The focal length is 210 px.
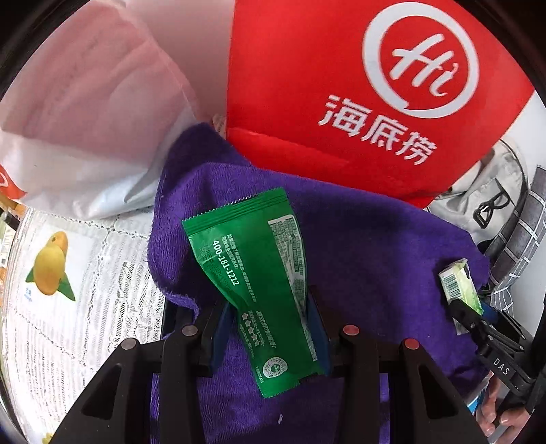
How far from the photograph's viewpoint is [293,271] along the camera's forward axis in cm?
9.7

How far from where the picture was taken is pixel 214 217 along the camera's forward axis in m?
0.09

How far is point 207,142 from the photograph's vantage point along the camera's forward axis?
144mm

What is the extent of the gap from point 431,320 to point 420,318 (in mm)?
20

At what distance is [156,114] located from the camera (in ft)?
0.34

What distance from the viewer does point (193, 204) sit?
13.3 centimetres

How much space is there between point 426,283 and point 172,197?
0.833ft

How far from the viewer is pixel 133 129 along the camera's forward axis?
0.310 feet

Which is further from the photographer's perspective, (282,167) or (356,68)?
(282,167)

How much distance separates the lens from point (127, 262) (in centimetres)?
13.9

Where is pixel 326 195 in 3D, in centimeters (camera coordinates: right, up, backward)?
(4.5, 3.3, -15.9)

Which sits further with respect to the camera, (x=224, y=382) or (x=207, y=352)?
(x=224, y=382)

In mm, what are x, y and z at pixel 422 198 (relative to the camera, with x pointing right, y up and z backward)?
(159, 41, -173)

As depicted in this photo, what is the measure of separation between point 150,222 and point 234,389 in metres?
0.14

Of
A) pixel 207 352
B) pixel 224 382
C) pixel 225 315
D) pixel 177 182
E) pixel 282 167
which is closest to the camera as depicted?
pixel 207 352

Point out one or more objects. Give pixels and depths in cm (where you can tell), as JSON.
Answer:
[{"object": "dark green sachet", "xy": [253, 260], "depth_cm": 9.1}, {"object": "pale pink plastic bag", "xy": [85, 102]}, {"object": "tissue pack", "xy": [457, 282]}, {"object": "red bag", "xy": [341, 85], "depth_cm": 9.7}, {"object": "purple towel", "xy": [369, 239], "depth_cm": 18.1}, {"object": "mango-printed packet", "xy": [51, 263]}]

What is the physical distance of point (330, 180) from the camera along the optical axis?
17.4 centimetres

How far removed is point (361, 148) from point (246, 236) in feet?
0.38
